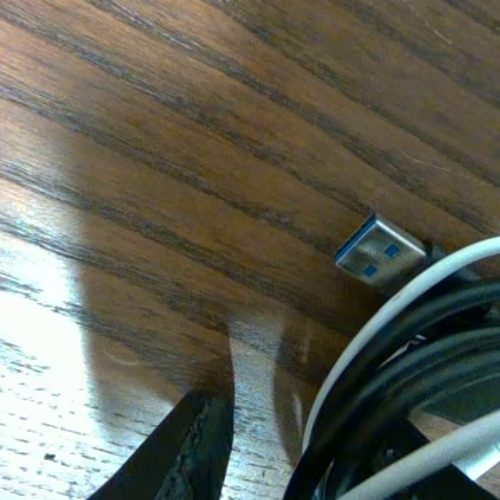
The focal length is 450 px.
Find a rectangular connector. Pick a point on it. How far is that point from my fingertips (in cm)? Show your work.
Where the fingertips would meet: pixel (268, 410), depth ≈ 9.5 cm
Rectangular connector: pixel (382, 252), depth ≈ 8.9 cm
Ahead = object depth − fingertip depth = 8.9 − 9.5 = -0.6 cm
Right of the fingertips ≈ 2.3 cm
Down from the fingertips ≈ -3.4 cm
Total distance = √(ahead² + right² + down²) = √((-0.6)² + 2.3² + (-3.4)²) = 4.1 cm
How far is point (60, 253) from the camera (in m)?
0.083
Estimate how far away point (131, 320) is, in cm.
8.8
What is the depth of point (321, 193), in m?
0.086
